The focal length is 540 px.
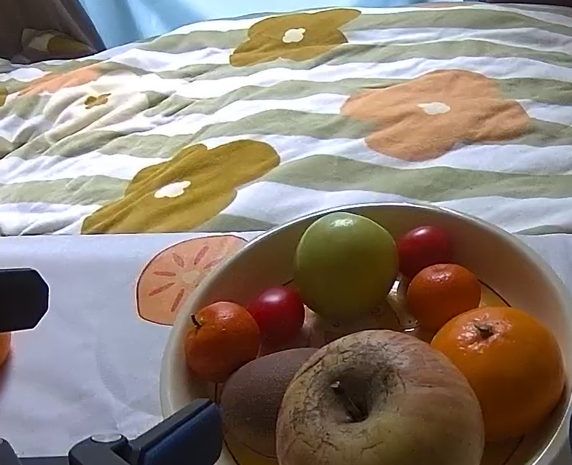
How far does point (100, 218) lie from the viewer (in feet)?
2.588

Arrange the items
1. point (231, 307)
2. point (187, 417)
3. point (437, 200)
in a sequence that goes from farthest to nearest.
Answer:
point (437, 200) > point (231, 307) > point (187, 417)

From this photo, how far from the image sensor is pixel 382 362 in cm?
17.0

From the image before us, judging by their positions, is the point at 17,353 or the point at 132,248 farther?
the point at 132,248

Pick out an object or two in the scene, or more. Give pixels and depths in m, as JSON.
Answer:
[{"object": "large wrinkled brown apple", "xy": [381, 444], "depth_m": 0.153}, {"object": "flowered striped quilt", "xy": [312, 120], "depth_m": 0.847}, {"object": "green apple", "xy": [346, 264], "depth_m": 0.268}, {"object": "cream bowl", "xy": [561, 299], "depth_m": 0.233}, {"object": "brown kiwi", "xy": [257, 393], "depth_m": 0.228}]

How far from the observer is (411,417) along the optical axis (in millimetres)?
154

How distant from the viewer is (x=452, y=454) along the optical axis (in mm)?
151

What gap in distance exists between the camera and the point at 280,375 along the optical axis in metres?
0.229

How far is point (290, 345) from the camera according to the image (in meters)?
0.275

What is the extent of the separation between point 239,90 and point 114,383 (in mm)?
796

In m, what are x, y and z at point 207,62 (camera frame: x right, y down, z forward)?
(-0.184, -0.376, 1.163)

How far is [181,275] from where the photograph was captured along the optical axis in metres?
0.360

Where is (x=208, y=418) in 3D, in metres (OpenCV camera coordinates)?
(-0.019, 0.043, 0.122)

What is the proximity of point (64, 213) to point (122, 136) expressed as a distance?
0.727ft

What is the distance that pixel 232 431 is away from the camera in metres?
0.234

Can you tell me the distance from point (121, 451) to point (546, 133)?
2.511 feet

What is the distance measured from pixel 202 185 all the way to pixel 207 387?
53.6 cm

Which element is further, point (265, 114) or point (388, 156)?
point (265, 114)
